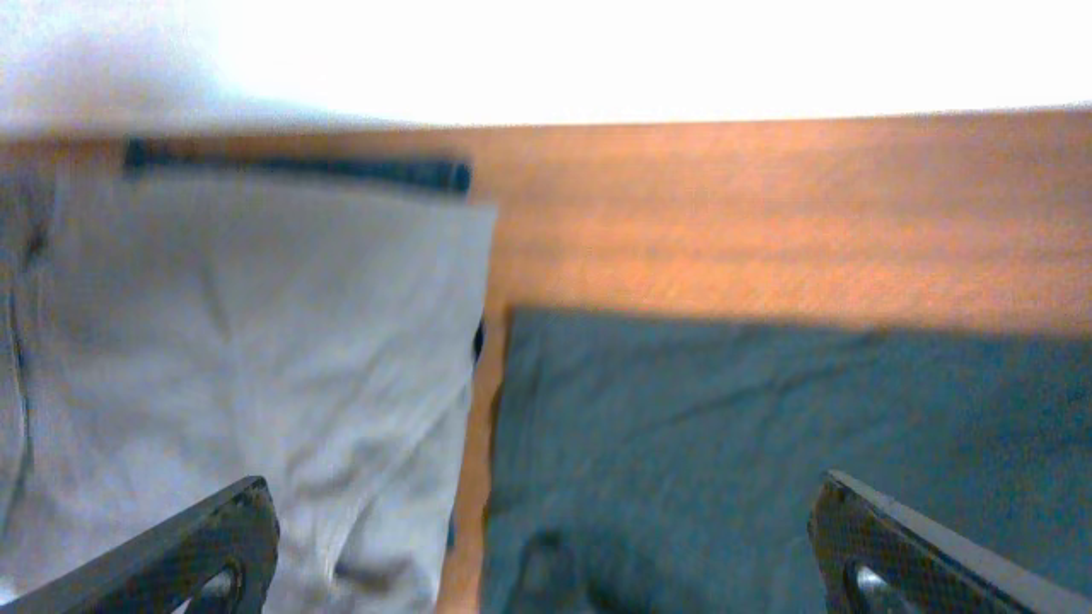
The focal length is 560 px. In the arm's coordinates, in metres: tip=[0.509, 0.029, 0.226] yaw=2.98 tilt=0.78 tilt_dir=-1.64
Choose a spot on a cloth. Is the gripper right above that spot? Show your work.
Cloth: pixel (676, 423)
Spot straight below the gripper: (582, 494)
Gap right in the picture ≈ 0.056 m
Gap up in the picture ≈ 0.041 m
Picture right, in the arm's axes = (cos(yaw), sin(yaw)) = (cos(2.98), sin(2.98)) = (-0.987, 0.161)
Picture up, in the arm's axes = (-sin(yaw), cos(yaw)) = (-0.161, -0.987)
Move = gap right × picture right + gap up × picture up = 0.056 × (-0.987, 0.161) + 0.041 × (-0.161, -0.987) = (-0.062, -0.031) m
Goal = tip + move = (0.509, 0.029) + (-0.062, -0.031) = (0.447, -0.002) m
Distance to move = √((-0.062)² + (-0.031)²) = 0.069 m
Lined up (within 0.02 m)? 0.069 ≥ 0.02, so no
